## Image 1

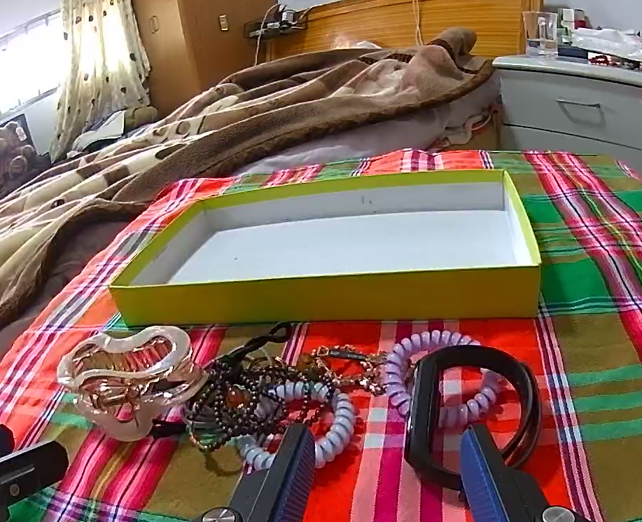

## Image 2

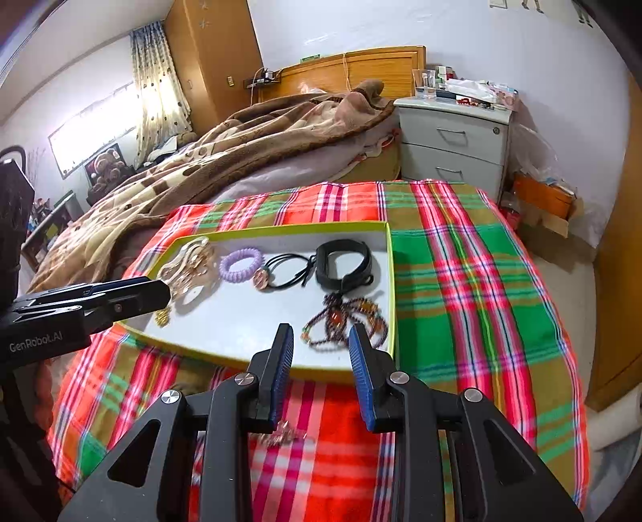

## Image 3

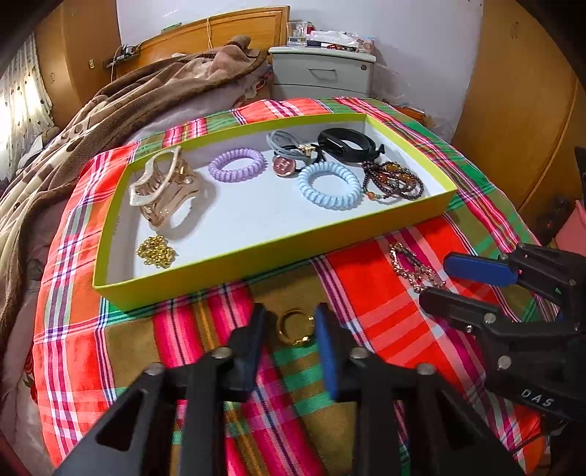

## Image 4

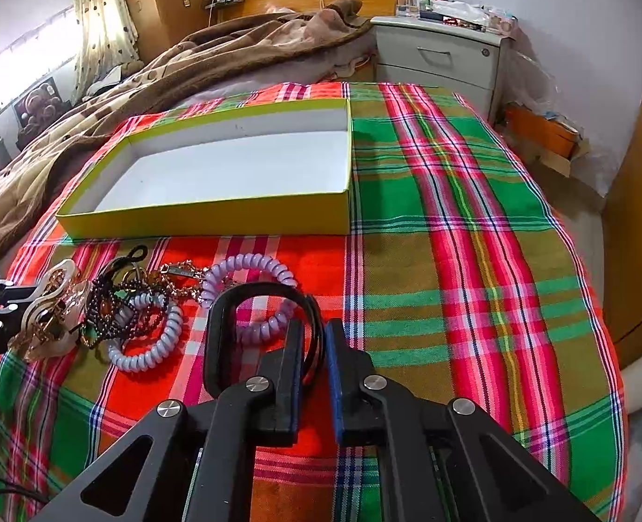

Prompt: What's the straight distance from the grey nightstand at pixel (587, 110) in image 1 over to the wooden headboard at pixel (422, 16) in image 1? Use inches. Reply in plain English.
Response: Around 33.5 inches, point to point.

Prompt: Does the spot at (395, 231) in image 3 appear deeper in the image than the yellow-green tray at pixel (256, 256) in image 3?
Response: Yes

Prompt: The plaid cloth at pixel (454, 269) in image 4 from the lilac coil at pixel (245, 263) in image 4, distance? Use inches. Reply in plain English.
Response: I get 4.7 inches.

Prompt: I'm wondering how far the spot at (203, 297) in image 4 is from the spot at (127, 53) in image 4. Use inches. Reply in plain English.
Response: Looks like 108.9 inches.

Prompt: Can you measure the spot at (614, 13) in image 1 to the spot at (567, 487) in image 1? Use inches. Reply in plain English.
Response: Looks like 54.7 inches.

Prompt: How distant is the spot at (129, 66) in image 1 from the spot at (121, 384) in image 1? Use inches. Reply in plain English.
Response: Just about 107.3 inches.

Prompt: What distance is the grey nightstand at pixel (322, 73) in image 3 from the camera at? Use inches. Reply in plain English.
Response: Looks like 25.4 inches.

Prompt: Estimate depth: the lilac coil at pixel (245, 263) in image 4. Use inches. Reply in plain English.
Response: Depth: 6.1 inches.

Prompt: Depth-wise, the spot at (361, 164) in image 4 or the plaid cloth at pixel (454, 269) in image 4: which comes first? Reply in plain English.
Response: Pretty sure it's the plaid cloth at pixel (454, 269) in image 4.

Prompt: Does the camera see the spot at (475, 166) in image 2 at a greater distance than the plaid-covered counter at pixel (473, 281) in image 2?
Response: Yes

